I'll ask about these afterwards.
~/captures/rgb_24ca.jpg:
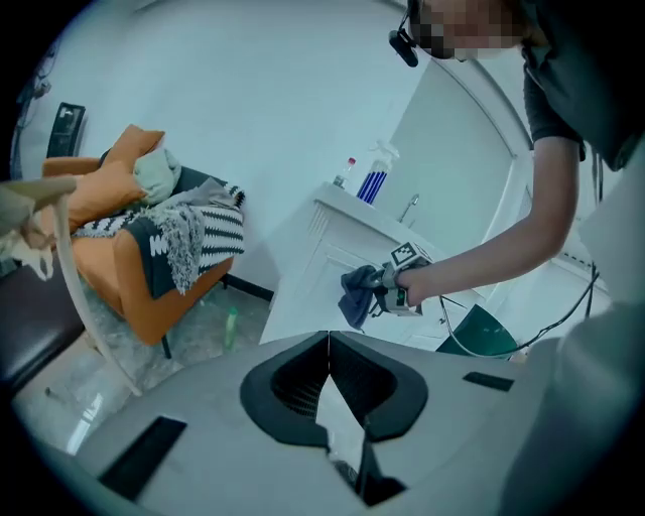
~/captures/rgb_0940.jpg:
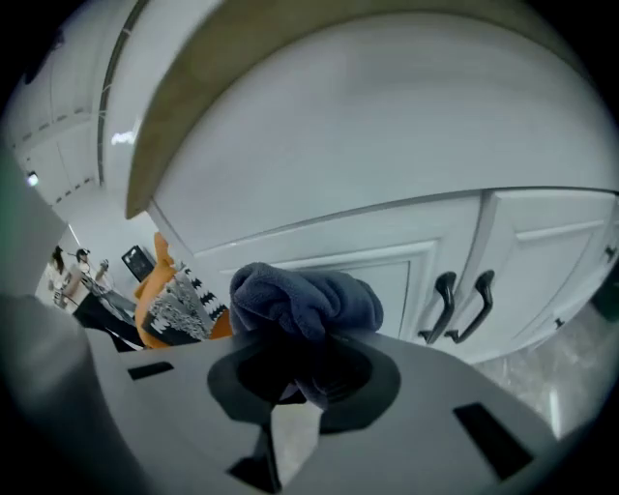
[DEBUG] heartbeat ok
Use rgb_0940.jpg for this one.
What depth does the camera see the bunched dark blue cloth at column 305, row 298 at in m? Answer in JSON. {"result_m": 0.081}
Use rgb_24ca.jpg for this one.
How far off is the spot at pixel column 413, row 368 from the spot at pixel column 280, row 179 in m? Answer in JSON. {"result_m": 0.908}
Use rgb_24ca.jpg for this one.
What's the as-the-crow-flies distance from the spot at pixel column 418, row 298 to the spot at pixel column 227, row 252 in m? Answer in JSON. {"result_m": 0.713}
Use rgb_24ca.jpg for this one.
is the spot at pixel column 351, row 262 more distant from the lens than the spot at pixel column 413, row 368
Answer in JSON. {"result": true}
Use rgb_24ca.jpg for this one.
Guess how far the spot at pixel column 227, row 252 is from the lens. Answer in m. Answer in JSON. {"result_m": 0.606}
